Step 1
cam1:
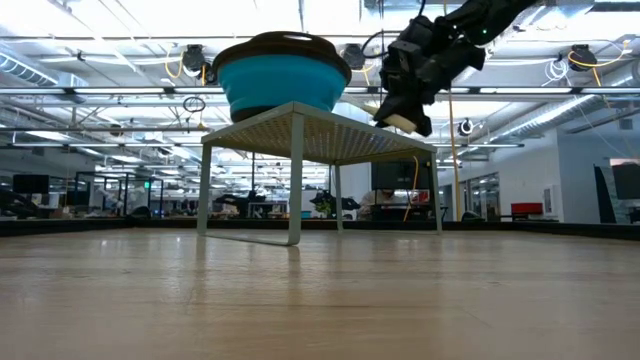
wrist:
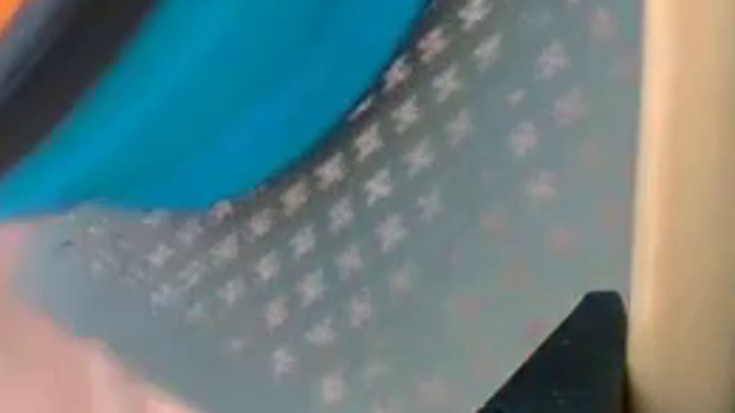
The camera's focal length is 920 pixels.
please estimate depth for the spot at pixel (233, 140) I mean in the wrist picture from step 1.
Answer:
Approx. 180 mm
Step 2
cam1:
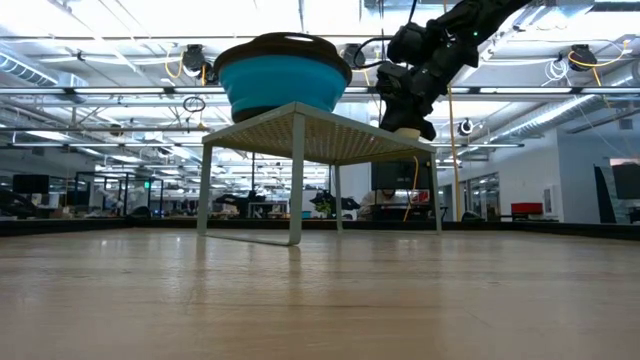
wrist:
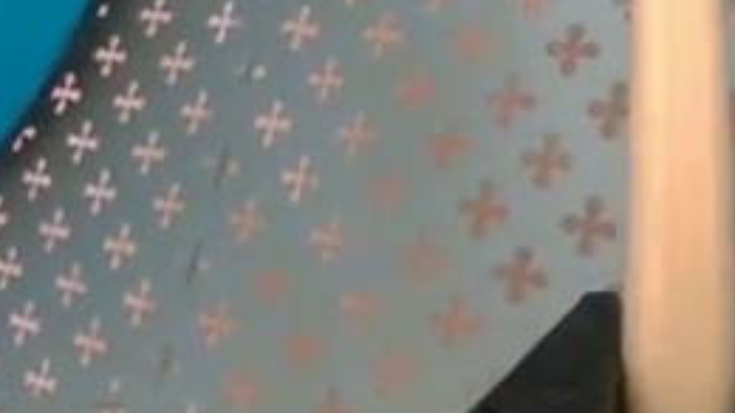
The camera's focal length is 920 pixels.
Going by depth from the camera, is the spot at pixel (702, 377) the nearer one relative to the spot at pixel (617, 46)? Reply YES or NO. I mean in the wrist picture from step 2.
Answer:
YES
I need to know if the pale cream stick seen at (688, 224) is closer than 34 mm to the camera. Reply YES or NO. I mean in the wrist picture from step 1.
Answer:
NO
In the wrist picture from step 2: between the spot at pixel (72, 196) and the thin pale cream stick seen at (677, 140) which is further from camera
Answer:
The spot at pixel (72, 196)
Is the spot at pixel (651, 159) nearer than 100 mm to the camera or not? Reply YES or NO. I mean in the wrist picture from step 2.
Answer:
YES
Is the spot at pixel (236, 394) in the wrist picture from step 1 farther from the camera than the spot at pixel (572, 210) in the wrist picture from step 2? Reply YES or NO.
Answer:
YES
